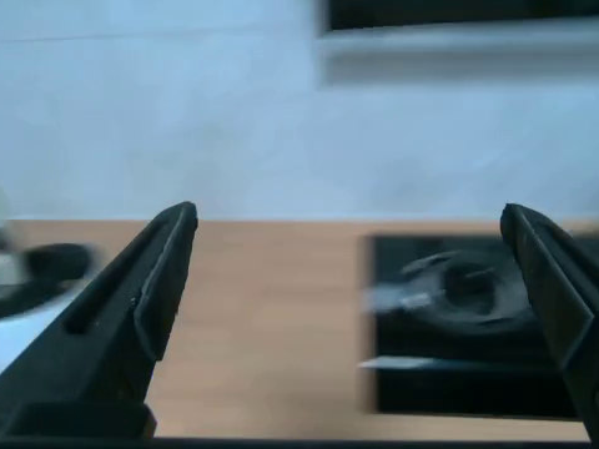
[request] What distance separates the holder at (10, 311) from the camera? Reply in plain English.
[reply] It's roughly 16.1 inches from the lens.
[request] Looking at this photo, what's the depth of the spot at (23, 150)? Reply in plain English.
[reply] Somewhere near 36.7 inches.
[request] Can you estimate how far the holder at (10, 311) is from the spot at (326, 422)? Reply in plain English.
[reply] It comes to 14.2 inches.
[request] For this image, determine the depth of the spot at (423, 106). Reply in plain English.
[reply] Somewhere near 30.5 inches.
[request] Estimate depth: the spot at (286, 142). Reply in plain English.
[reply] The spot at (286, 142) sits about 33.3 inches away.
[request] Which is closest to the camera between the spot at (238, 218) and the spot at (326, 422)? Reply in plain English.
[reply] That's the spot at (326, 422).
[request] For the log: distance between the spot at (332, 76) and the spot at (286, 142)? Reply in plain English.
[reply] I get 6.4 inches.
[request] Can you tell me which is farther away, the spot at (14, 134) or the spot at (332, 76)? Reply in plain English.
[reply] I'd go with the spot at (14, 134).
